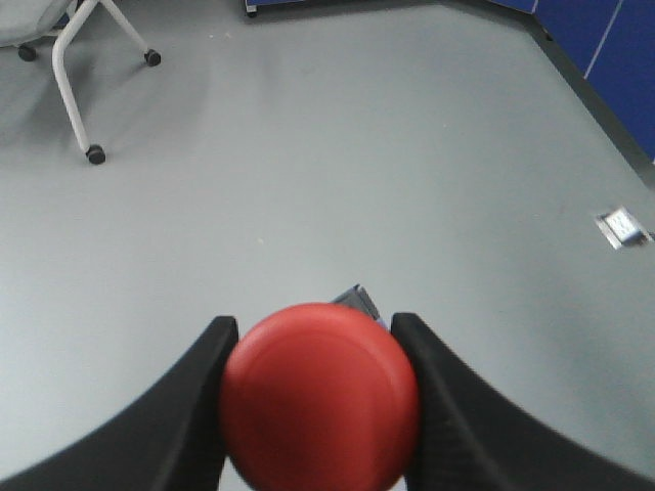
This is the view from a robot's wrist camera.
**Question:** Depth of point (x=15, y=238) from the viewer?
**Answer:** 1.38 m

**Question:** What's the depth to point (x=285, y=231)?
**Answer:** 1.38 m

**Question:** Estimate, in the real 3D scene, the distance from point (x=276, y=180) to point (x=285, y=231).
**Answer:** 0.19 m

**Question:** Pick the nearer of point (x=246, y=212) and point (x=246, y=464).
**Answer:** Point (x=246, y=464)

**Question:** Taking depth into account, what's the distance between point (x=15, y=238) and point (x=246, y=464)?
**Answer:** 1.51 m

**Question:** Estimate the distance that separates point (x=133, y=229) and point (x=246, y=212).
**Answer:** 0.31 m

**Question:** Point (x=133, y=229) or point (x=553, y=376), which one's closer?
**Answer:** Point (x=553, y=376)

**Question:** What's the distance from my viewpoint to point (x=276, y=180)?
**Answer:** 1.50 m

